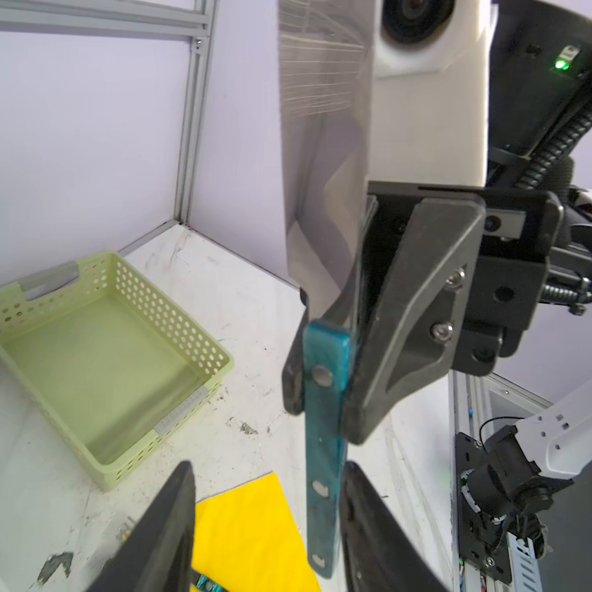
1. Which way should you move, and how far in each direction, so you point directly at the knife seen at (325,435)? Give it in inches.
0.6 right, 0.4 up
2. Tell me whether the yellow paper napkin seen at (246,534) is left or right of the end effector.
left
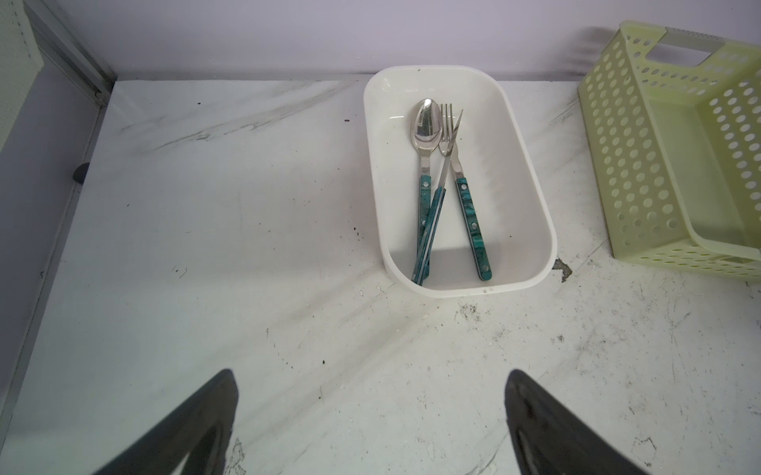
3. Which way should you move, and how far in each direction, so you point directly at the white tub seen at (531,172)? Give it in inches.
6.3 right, 0.8 up
4. Tell me whether the utensils seen at (442,185) is left or right of the end effector.
right
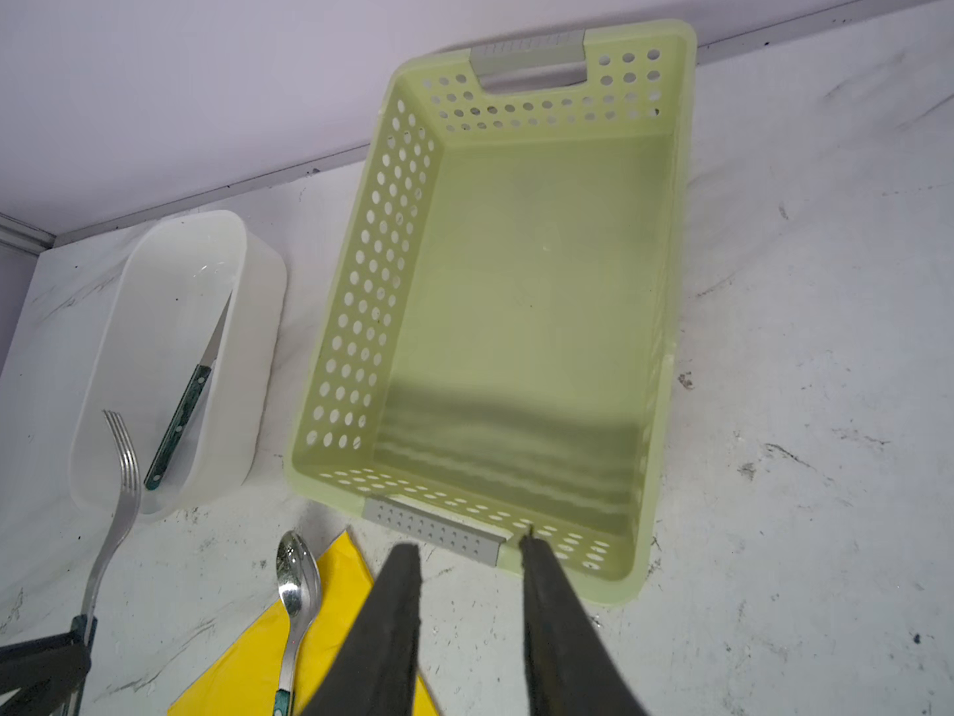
5. Tell me whether the green basket seen at (367,309) is left or right of the end effector.
left
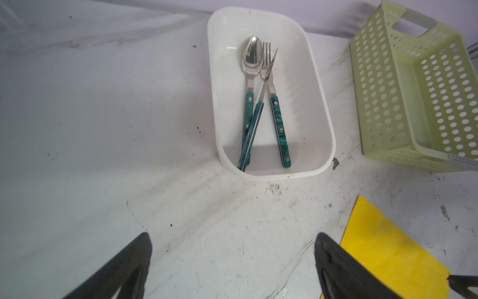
6. Tell me whether the utensils seen at (261,103) is left or right of the end effector.
right
